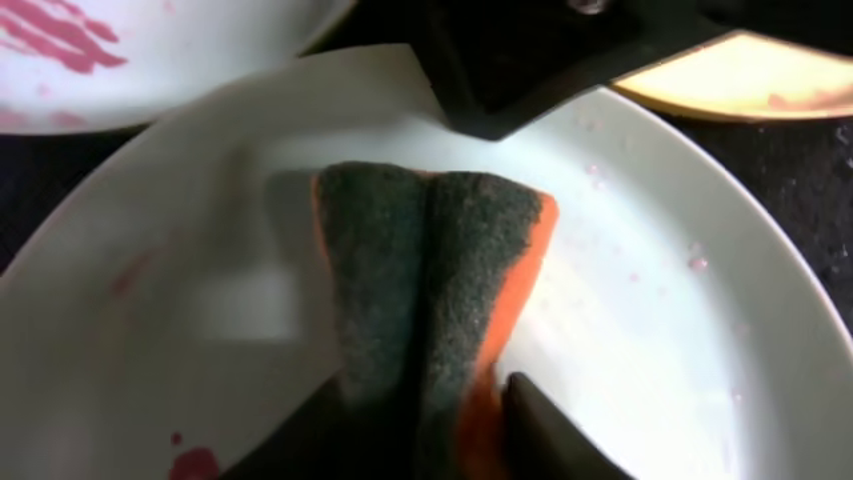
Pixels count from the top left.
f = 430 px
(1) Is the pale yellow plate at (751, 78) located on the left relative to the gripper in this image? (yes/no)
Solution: No
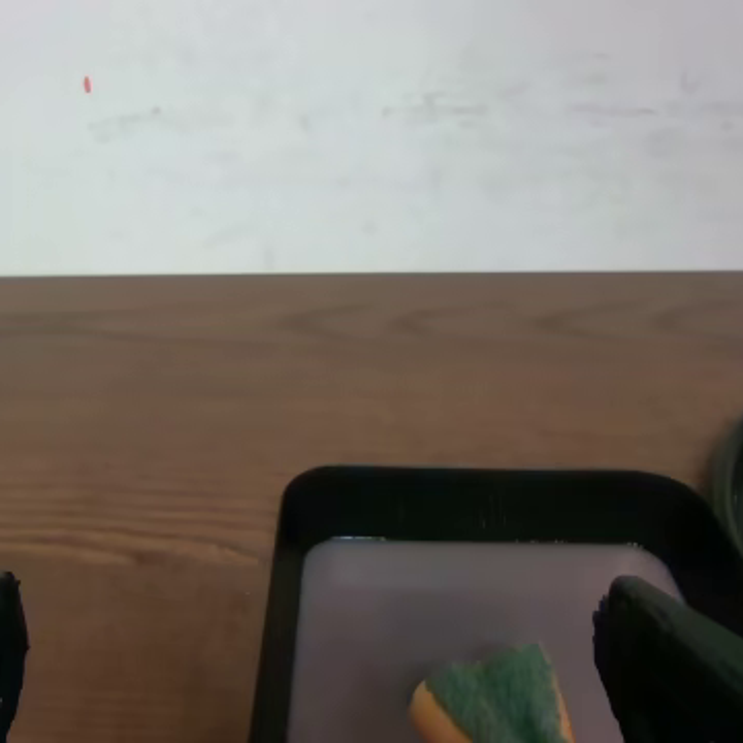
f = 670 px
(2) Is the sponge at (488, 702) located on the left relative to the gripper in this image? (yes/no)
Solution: No
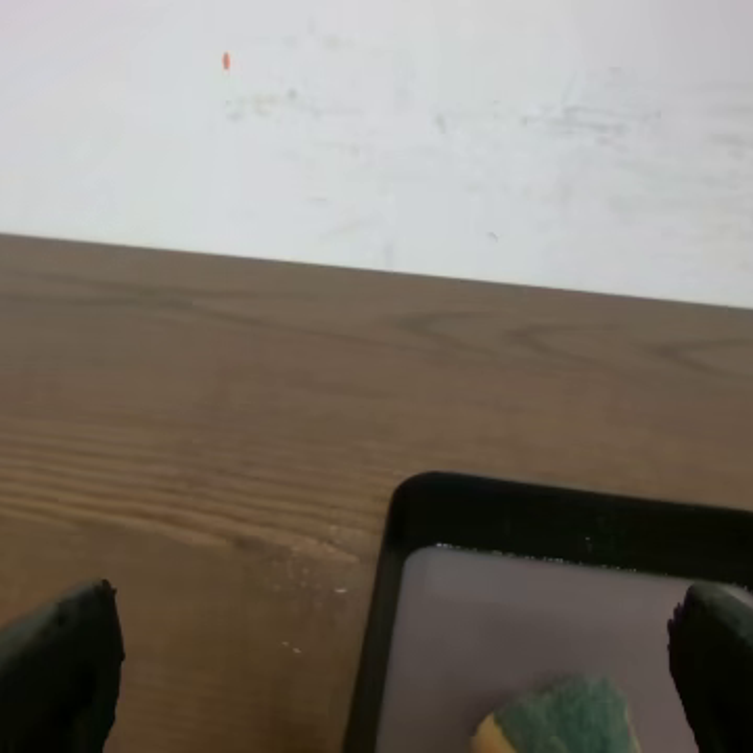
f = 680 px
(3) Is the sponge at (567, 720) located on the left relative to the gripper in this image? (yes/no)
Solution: No
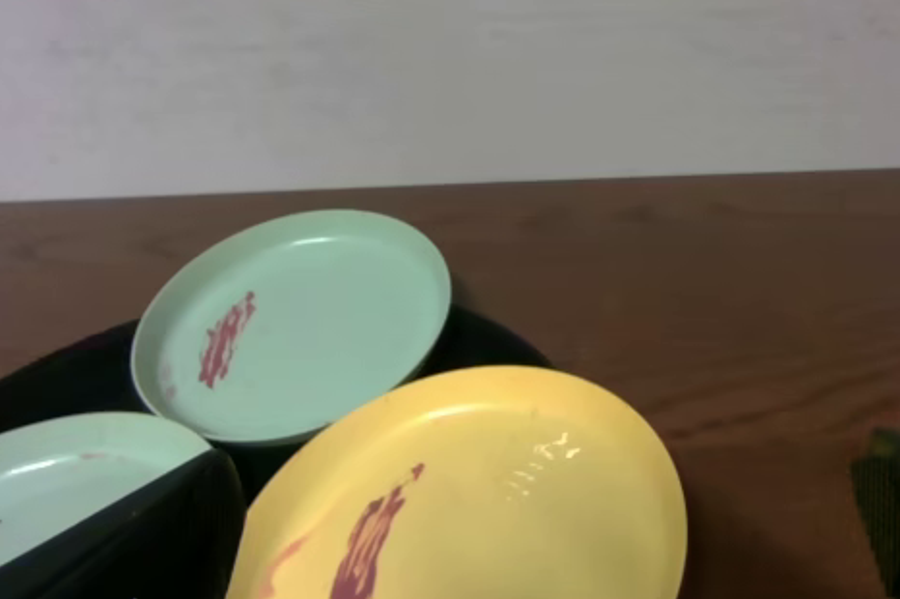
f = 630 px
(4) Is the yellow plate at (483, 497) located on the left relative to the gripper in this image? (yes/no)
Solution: Yes
